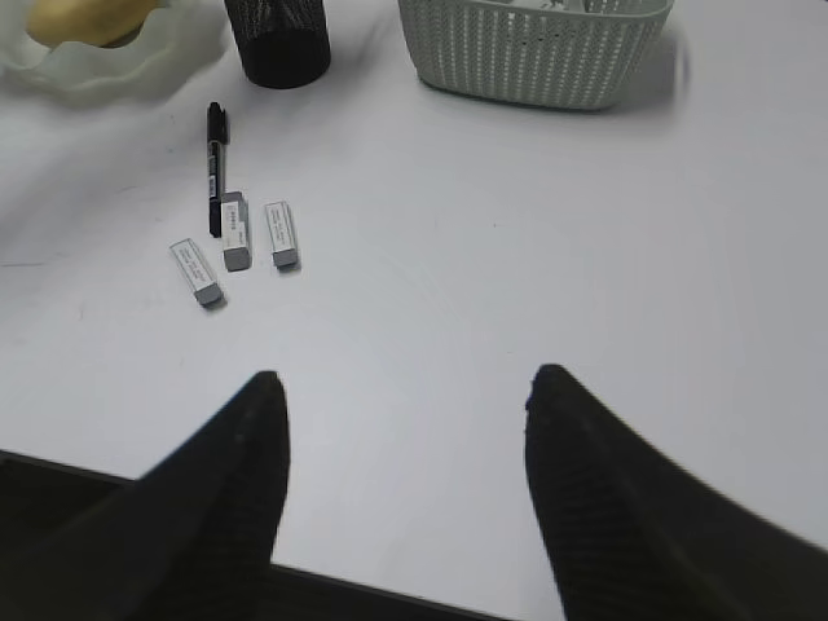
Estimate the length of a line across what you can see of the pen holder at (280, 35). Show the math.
Actual size ≈ 7.3 cm
Edges: (237, 44), (329, 44)
Size in the image = 329 - 237 = 92 px
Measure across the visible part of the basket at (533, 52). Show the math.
Actual size ≈ 17.3 cm
Edges: (410, 54), (643, 54)
Size in the image = 643 - 410 = 233 px
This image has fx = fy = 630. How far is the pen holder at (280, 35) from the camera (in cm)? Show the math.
Distance from the camera = focal length * actual size / size in the image = 630 * 7.3 / 92 = 50.0 cm
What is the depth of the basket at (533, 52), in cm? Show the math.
Distance from the camera = focal length * actual size / size in the image = 630 * 17.3 / 233 = 46.8 cm
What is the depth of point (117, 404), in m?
0.367
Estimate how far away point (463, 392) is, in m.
0.365
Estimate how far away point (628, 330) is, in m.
0.386
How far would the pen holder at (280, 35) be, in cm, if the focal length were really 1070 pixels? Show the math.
Distance from the camera = focal length * actual size / size in the image = 1070 * 7.3 / 92 = 84.9 cm
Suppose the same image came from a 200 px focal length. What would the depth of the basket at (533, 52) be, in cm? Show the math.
Distance from the camera = focal length * actual size / size in the image = 200 * 17.3 / 233 = 14.8 cm
